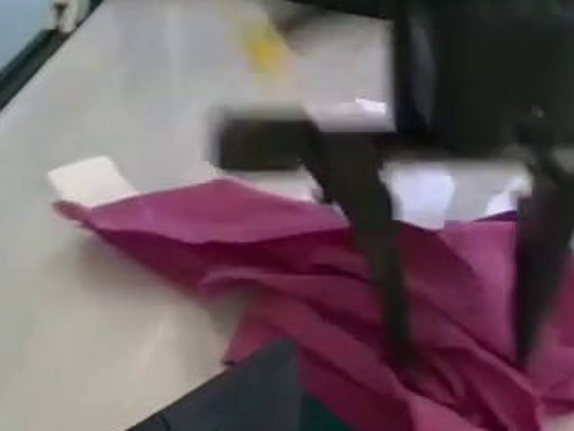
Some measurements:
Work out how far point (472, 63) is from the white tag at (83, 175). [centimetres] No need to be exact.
~24 cm.
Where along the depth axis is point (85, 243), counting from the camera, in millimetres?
~320 mm.
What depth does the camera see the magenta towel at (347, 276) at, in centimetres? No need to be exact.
~27 cm.
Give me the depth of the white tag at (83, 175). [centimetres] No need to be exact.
~35 cm.
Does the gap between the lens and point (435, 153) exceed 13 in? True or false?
False.
